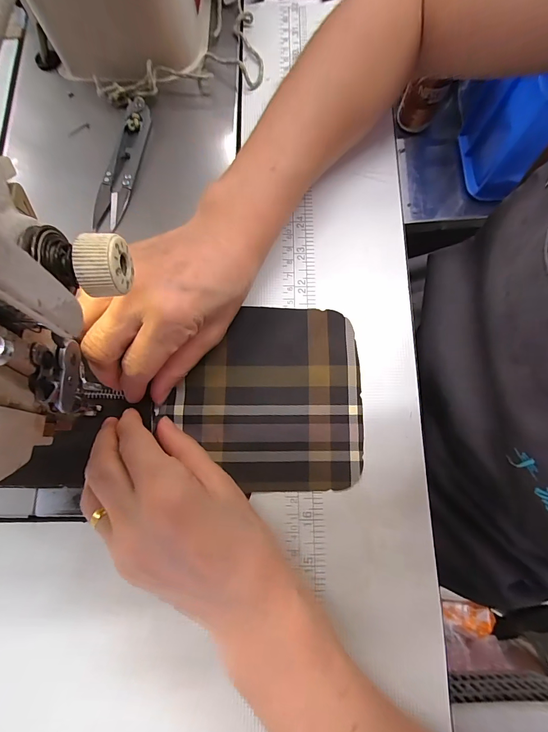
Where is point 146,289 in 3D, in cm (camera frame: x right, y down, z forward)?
(-6.3, -3.7, 17.2)

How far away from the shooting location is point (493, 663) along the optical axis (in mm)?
685

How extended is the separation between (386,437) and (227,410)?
0.103m

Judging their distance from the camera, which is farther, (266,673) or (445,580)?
(445,580)

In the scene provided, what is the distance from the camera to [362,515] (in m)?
0.214

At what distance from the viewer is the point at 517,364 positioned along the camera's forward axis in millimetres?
179

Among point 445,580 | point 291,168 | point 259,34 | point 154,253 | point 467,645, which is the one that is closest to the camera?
point 154,253

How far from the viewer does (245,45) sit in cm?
28.7

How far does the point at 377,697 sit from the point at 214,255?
230 mm

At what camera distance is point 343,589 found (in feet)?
0.675

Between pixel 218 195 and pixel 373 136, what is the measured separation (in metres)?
0.135

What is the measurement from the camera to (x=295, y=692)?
146 millimetres

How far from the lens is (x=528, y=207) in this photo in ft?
0.654

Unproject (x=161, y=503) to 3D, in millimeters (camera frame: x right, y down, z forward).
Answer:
(-48, 59, 150)

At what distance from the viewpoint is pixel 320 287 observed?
0.246 meters

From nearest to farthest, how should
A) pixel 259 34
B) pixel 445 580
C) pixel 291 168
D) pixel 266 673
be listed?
pixel 266 673 → pixel 291 168 → pixel 259 34 → pixel 445 580

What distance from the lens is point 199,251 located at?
18.9 cm

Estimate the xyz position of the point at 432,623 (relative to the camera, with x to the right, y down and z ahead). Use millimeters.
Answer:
(89, 145, 198)

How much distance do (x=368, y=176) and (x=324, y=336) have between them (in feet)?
0.430

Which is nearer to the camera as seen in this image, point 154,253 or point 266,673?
point 266,673

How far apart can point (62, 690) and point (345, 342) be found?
26.1 cm

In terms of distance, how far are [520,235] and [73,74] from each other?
347 mm

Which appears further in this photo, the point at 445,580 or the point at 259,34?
the point at 445,580
